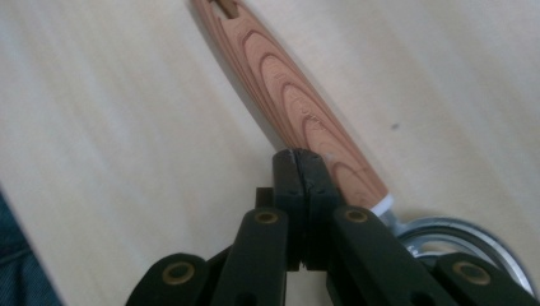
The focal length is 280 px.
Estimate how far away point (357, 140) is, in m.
0.122
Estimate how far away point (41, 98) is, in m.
0.132
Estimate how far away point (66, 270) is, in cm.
12.8
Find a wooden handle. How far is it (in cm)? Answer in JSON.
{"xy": [297, 111], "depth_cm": 9.9}
